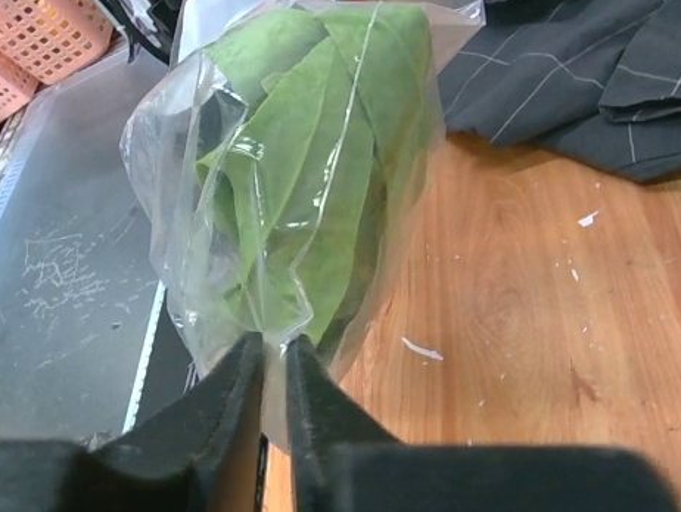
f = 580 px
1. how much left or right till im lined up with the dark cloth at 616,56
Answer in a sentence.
The off-center distance of the dark cloth at 616,56 from the gripper centerline is 22.0 cm right.
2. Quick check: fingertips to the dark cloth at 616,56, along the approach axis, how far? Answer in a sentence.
The forward offset of the dark cloth at 616,56 from the gripper's fingertips along the gripper's axis is 27.9 cm.
